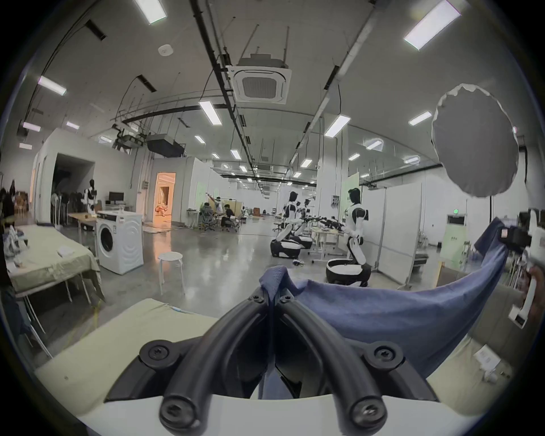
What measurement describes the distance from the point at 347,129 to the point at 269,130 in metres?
3.896

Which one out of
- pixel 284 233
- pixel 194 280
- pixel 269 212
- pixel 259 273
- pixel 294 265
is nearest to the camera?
pixel 194 280

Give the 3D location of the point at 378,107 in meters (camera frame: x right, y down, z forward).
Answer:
(3.917, -4.148, 4.183)

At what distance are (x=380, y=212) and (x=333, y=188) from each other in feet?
9.834

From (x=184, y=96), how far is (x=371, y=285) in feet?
26.668

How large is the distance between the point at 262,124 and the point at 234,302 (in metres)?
7.703

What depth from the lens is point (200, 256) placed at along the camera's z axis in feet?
10.435

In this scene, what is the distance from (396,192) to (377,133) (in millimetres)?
5754

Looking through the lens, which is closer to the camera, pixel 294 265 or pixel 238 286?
pixel 238 286

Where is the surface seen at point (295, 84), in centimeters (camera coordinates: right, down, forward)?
(76.4, -448.4, 413.9)

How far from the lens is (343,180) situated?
582.5 cm

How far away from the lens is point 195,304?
1.491 metres

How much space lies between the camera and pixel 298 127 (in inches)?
263.74

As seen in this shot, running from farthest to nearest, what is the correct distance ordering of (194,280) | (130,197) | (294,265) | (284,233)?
(130,197) → (284,233) → (294,265) → (194,280)

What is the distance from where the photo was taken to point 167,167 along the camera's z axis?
20.467 ft

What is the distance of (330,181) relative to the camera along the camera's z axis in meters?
5.879

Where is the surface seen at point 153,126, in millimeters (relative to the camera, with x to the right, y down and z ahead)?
(-5520, -4303, 5326)

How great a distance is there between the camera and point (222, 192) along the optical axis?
8.105 metres

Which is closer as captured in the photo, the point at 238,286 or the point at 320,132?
the point at 238,286

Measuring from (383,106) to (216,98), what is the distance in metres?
6.166

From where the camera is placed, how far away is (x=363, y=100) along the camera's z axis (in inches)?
162.61

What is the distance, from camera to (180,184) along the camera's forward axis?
635.0 cm

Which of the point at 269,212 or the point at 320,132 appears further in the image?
the point at 269,212
